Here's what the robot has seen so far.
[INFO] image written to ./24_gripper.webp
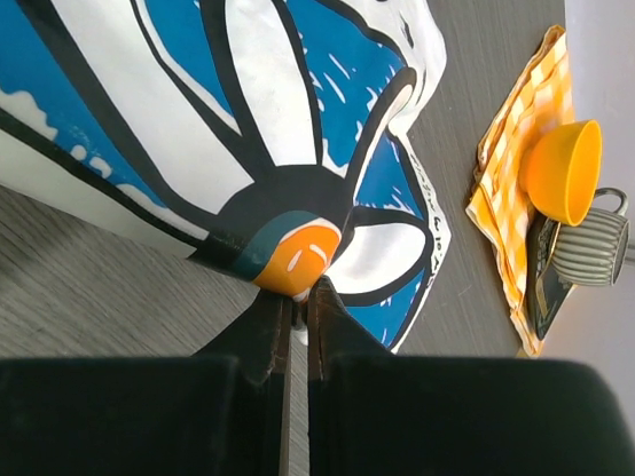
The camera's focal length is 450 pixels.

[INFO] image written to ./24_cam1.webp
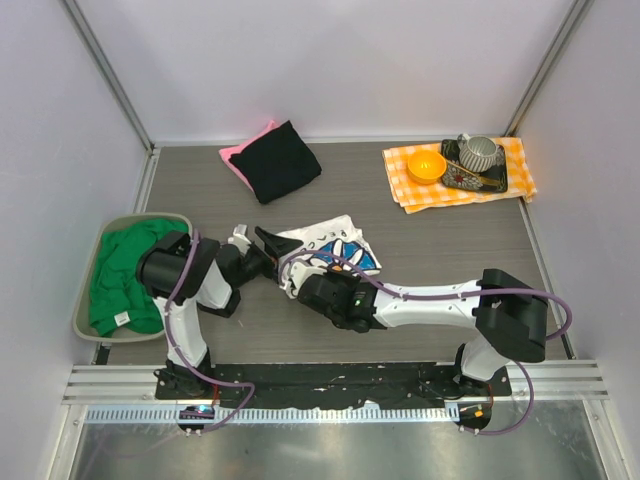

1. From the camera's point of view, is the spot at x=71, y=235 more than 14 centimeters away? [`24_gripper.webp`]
yes
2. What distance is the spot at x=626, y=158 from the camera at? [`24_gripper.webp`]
~63.6 centimeters
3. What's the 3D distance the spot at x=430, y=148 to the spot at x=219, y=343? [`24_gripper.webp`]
~30.8 centimeters
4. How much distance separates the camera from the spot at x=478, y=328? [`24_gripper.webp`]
~51.5 centimeters
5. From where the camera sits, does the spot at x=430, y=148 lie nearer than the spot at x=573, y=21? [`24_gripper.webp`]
yes
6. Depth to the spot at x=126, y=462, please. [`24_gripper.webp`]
~3.0 centimeters
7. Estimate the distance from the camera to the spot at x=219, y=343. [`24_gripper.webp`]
~8.3 centimeters
